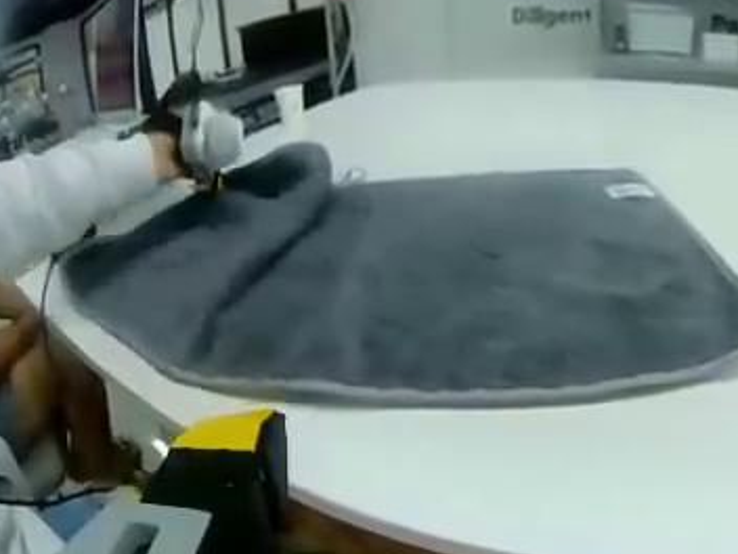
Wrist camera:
Find which of the spot at pixel (204, 414) and the spot at pixel (665, 43) lies farther from the camera.
a) the spot at pixel (204, 414)
b) the spot at pixel (665, 43)
Answer: b) the spot at pixel (665, 43)
By how much does the camera's distance to the spot at pixel (414, 307) exceed its distance to the spot at pixel (361, 401)?
a) 0.052 metres
b) 0.028 metres
c) 0.179 metres
d) 0.096 metres
Answer: a) 0.052 metres
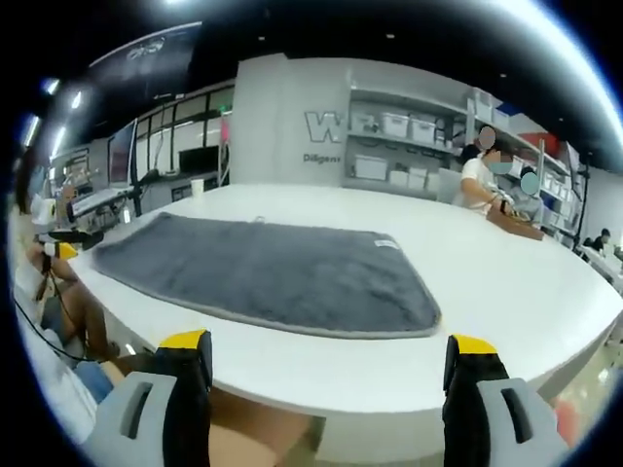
Find which of the spot at pixel (179, 95) and the spot at pixel (206, 130) lies farther from the camera.
a) the spot at pixel (179, 95)
b) the spot at pixel (206, 130)
Answer: b) the spot at pixel (206, 130)
By how much does the camera's distance to the spot at pixel (201, 110) exceed its distance to the spot at pixel (169, 264)?
a) 4.947 metres
b) 2.542 metres
Answer: b) 2.542 metres
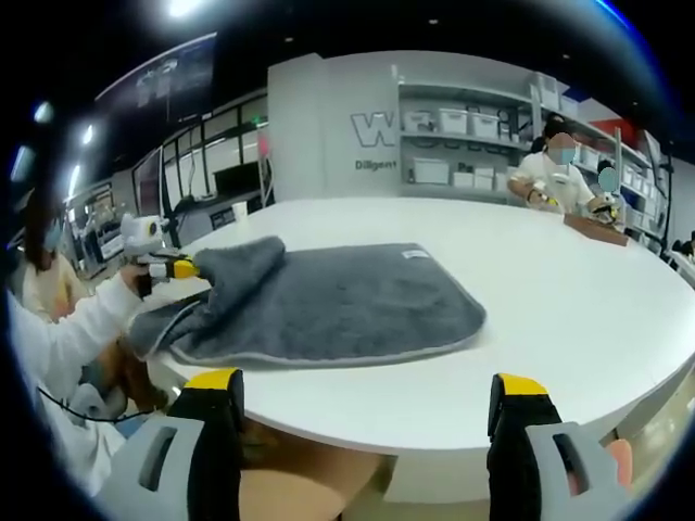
Find which of the grey towel seen at (326, 299) and the spot at pixel (434, 180) lies farther from the camera.
a) the spot at pixel (434, 180)
b) the grey towel seen at (326, 299)
Answer: a) the spot at pixel (434, 180)
By how much does the camera's distance to the spot at pixel (489, 101) exceed its distance to the spot at pixel (371, 416)?
a) 3.160 metres
b) 1.621 metres
Answer: b) 1.621 metres
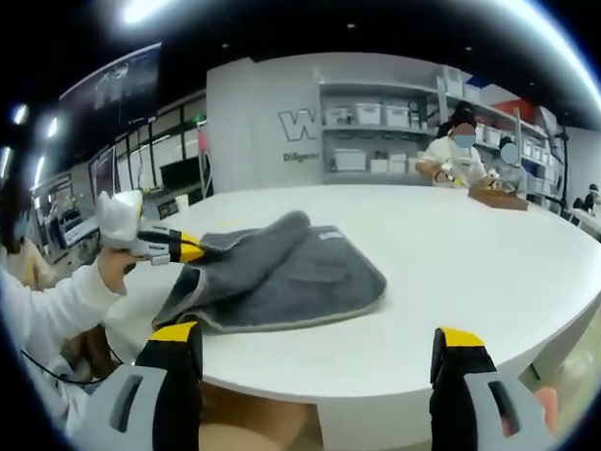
Find which of the boxes seen at (378, 114) and the spot at pixel (190, 150) lies farther from the camera.
a) the spot at pixel (190, 150)
b) the boxes seen at (378, 114)
Answer: a) the spot at pixel (190, 150)
By how much does the camera's distance to the spot at pixel (212, 141) exceed its distance to the spot at pixel (397, 363)?
a) 2.552 metres
b) 9.236 metres
c) 1.342 metres
d) 4.855 metres
Answer: a) 2.552 metres
